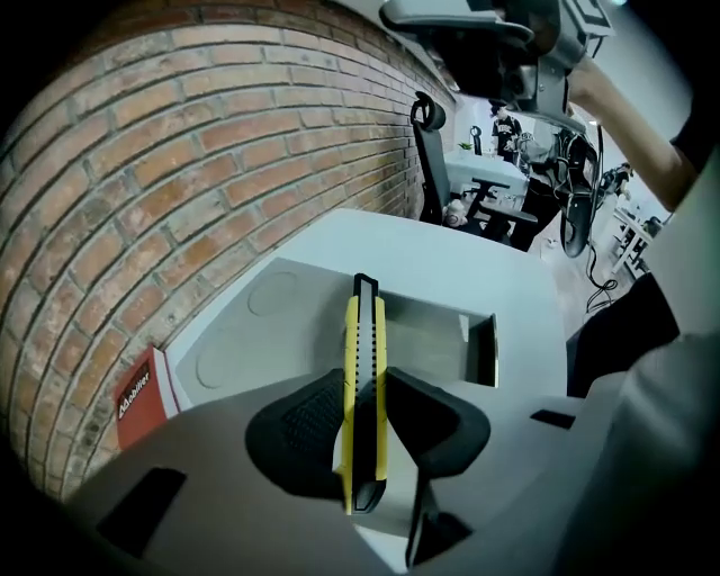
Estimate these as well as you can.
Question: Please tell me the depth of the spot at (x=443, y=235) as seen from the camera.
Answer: 346 mm

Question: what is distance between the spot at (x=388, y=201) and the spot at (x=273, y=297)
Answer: 763 mm

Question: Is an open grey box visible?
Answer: yes

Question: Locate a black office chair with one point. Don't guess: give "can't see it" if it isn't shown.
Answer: (x=431, y=156)

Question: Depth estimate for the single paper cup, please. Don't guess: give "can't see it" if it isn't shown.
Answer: can't see it

